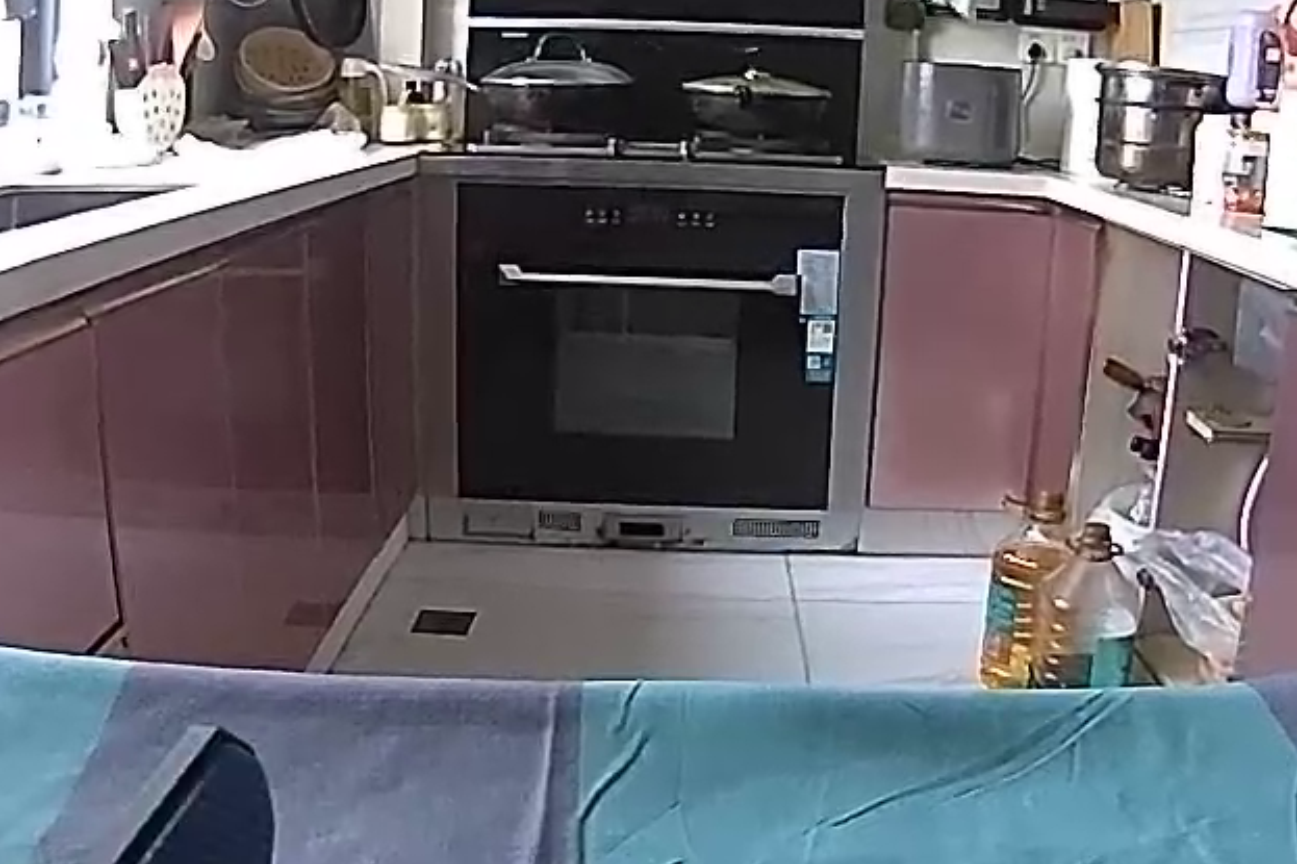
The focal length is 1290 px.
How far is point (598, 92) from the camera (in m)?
2.552
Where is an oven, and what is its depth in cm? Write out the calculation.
Pixel: (656, 348)
Endpoints: (457, 345), (871, 357)
Apparent span = √((871 - 457)² + (357 - 345)²) = 414 px
Real span ≈ 80.9 cm
Depth = focal length · real span / apparent span = 1290 · 80.9 / 414 = 252.1 cm
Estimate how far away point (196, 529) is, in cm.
133.6
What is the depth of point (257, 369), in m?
1.565
